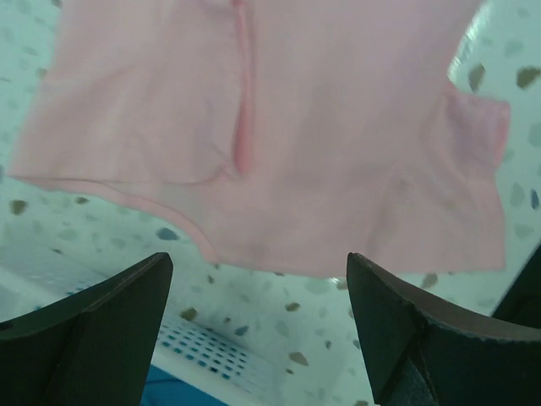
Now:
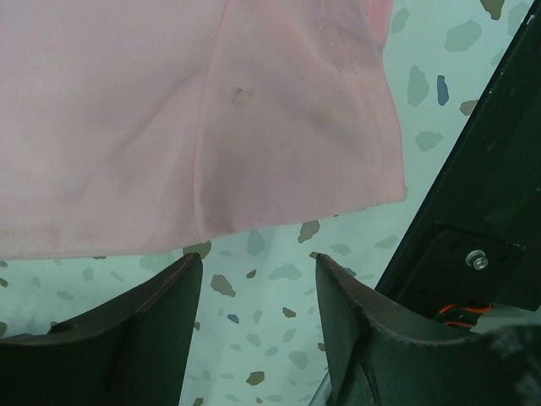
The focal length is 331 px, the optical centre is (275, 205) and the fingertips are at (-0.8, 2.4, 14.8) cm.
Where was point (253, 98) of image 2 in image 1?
[411, 187]
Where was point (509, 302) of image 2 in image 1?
out of view
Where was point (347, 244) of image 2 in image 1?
[456, 297]
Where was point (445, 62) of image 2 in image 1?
[536, 182]
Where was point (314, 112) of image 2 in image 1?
[447, 201]
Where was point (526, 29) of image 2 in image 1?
out of view
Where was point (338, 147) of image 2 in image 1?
[459, 225]
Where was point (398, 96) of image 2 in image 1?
[504, 199]
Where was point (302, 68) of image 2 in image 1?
[444, 175]
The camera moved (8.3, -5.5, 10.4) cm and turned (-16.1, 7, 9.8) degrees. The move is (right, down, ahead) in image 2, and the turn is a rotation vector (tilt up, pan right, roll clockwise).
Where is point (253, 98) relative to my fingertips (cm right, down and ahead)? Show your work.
In image 1: (411, 187)
Lens distortion: small
Without the rotation = (411, 187) rotated by (16.1, -7, -9.8) degrees = (360, 72)
Shift in x = 360 - 253 = 107 px
Pixels from centre = 360 - 275 = 85 px
Depth = (focal length * move right - pixels from centre * move ahead) / shift = (331 * 8.3 - 85 * 10.4) / 107 = (2747.3 - 884) / 107 = 1863.3 / 107 = 17.4 cm
Right of the camera = (x - centre x) * depth / focal length = (253 - 275) * 17.4 / 331 = -1.2 cm
Down from the camera = (y - centre y) * depth / focal length = (98 - 205) * 17.4 / 331 = -5.6 cm
From the fingertips = (right, down, depth) - fingertips = (-1.2, -5.6, 17.4) - (-0.8, 2.4, 14.8) = (-0.4, -8.0, 2.6) cm
Between the fingers? no
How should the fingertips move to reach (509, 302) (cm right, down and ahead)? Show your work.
In image 1: out of view, so can't triangulate
Estimated depth ~ 24.4 cm
Right of the camera ~ 17.5 cm
Down from the camera ~ 7.2 cm
From the fingertips = (right, down, depth) - fingertips = (17.5, 7.2, 24.4) - (-0.8, 2.4, 14.8) = (18.3, 4.8, 9.6) cm
Between the fingers? no
